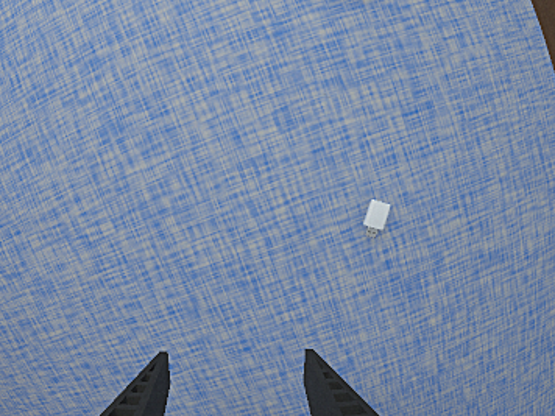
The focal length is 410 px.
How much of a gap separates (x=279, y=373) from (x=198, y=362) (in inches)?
2.49

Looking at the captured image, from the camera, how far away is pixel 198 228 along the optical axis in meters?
0.27

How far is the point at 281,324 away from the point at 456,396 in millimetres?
180

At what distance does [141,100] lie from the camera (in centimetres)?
25.5

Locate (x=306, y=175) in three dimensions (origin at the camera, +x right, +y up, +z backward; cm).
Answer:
(1.9, 2.2, -27.2)

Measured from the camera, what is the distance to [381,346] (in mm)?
301

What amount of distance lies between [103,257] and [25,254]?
67mm

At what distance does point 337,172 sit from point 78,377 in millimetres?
263

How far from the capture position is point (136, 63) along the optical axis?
0.25m

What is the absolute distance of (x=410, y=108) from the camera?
26.7cm

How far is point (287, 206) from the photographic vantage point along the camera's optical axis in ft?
0.90

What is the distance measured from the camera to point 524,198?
285 mm

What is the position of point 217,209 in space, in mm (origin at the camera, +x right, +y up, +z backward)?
(-40, -1, -273)

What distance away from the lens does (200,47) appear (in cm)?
25.1
